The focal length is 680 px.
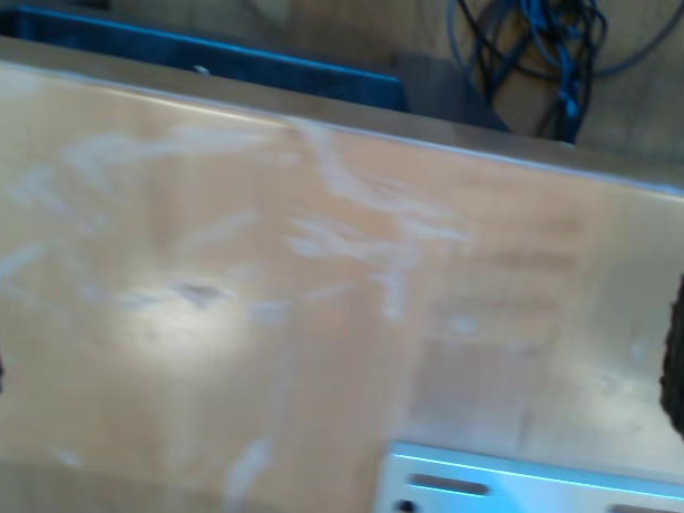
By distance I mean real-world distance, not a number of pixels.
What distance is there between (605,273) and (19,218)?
0.635 feet

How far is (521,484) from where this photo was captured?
10.21 inches

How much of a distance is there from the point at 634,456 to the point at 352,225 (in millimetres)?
138

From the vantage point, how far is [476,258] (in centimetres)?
22.4

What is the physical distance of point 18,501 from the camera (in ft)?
0.896

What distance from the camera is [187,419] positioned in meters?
0.256

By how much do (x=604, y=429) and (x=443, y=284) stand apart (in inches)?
3.30

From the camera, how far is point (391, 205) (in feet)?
0.717

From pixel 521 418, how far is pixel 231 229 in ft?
0.411

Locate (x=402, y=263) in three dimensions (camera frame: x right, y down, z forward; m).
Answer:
(0.020, 0.002, 0.226)

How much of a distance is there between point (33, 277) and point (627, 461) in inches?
8.79

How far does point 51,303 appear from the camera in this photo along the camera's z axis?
239 mm

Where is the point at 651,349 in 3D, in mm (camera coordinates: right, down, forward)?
(106, 32, 234)

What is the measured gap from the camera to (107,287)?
235 mm

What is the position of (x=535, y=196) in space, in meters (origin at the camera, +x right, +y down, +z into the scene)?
(0.061, -0.019, 0.215)

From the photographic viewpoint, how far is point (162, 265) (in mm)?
230

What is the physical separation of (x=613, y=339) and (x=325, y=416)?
0.105 m

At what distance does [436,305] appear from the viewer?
231 mm
